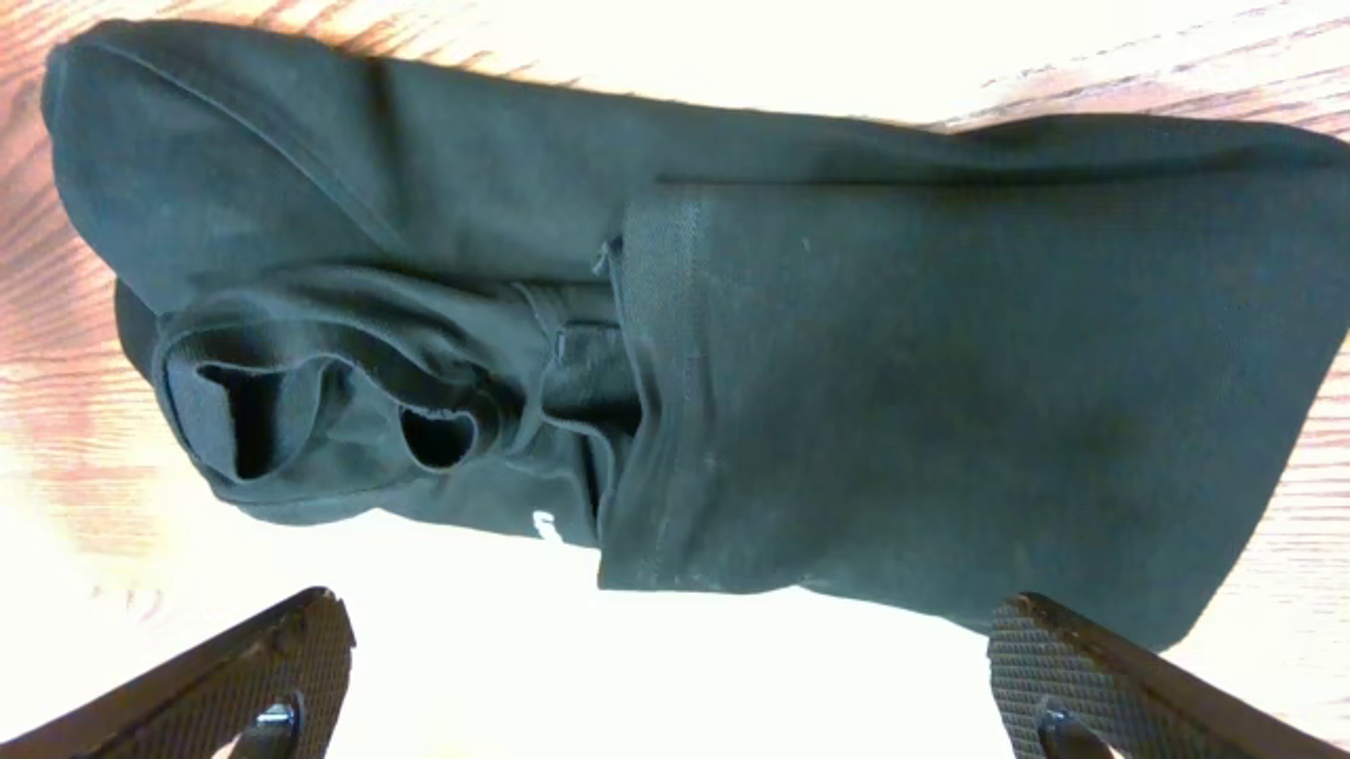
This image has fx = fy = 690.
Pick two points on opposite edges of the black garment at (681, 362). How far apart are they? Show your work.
Real span ≈ 16.1 cm
Edges: (660, 587), (705, 111)
Span in the image = √((705 - 660)² + (587 - 111)²) = 478 px
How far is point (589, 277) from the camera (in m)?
0.231
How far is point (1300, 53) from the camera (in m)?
0.158
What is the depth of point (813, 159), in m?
0.200
